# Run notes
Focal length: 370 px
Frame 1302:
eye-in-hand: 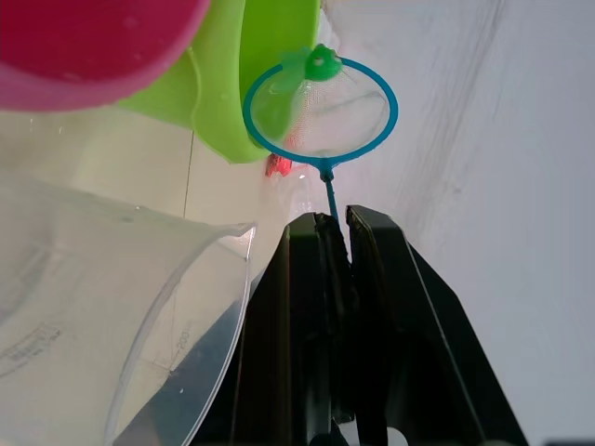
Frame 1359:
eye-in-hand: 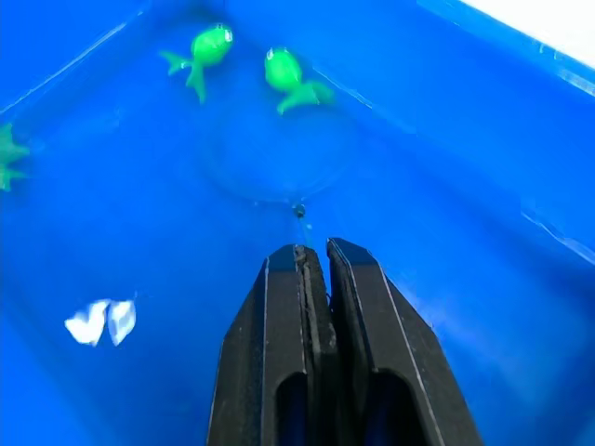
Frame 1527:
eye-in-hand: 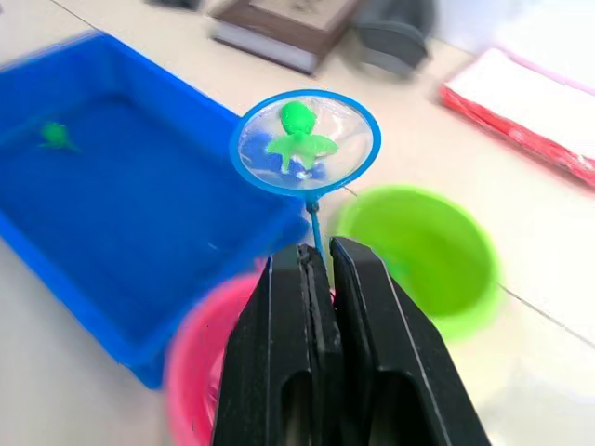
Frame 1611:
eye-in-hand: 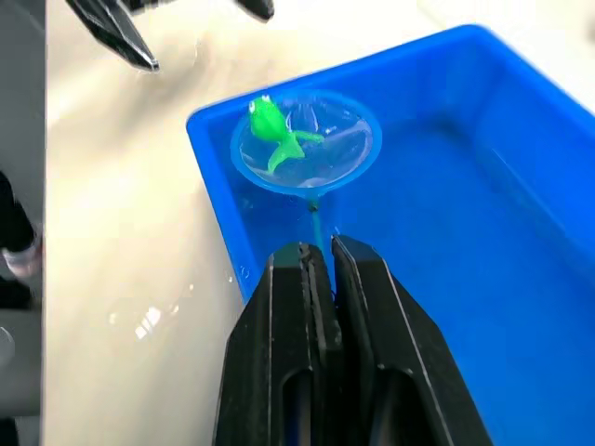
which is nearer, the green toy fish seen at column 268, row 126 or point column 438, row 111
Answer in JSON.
{"value": "green toy fish seen at column 268, row 126"}

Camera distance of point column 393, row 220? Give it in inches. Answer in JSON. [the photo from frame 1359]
{"value_in": 5.6}

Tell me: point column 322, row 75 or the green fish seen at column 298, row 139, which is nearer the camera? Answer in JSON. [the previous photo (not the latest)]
{"value": "green fish seen at column 298, row 139"}

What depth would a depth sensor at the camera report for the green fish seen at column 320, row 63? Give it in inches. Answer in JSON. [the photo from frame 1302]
{"value_in": 7.1}

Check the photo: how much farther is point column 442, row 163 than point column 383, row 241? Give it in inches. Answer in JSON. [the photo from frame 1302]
{"value_in": 23.1}

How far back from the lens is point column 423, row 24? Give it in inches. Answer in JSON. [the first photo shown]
{"value_in": 24.0}

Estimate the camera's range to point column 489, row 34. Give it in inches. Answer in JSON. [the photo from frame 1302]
{"value_in": 23.0}

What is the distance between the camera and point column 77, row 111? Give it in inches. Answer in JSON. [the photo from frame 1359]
{"value_in": 6.9}

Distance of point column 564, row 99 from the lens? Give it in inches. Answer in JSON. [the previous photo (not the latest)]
{"value_in": 18.7}

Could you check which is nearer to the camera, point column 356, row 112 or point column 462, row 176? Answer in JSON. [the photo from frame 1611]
{"value": "point column 356, row 112"}

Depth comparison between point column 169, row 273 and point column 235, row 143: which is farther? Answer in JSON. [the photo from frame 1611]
{"value": "point column 169, row 273"}

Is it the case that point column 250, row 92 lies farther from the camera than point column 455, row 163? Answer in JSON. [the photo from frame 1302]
{"value": false}

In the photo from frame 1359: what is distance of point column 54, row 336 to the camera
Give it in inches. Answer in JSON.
{"value_in": 5.1}

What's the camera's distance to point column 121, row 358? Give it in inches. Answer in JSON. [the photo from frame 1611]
{"value_in": 8.5}

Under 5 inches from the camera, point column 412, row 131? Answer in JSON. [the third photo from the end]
{"value": false}

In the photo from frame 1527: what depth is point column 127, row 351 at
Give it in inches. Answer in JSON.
{"value_in": 8.1}

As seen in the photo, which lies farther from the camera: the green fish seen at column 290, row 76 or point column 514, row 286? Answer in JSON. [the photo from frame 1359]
{"value": "green fish seen at column 290, row 76"}

